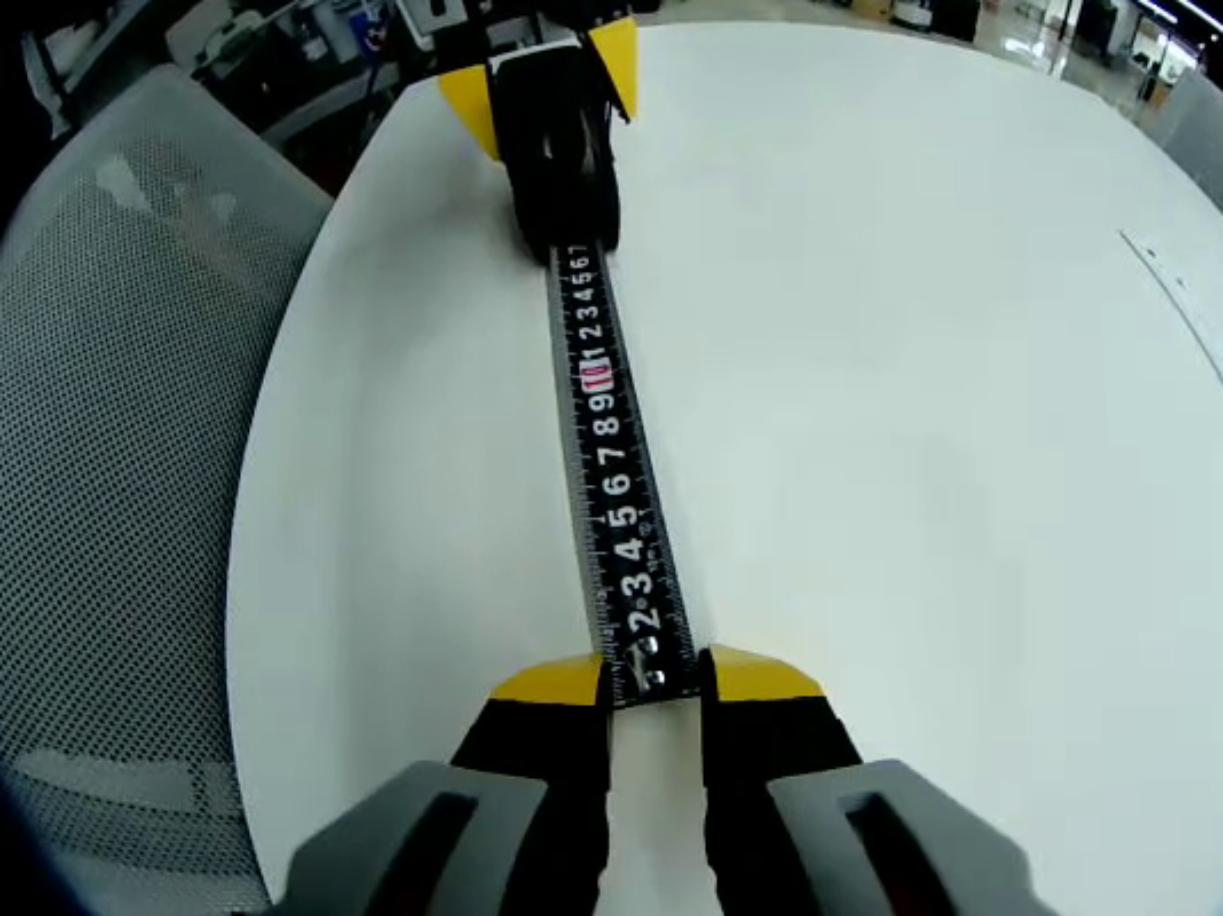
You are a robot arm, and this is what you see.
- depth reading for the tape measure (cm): 12
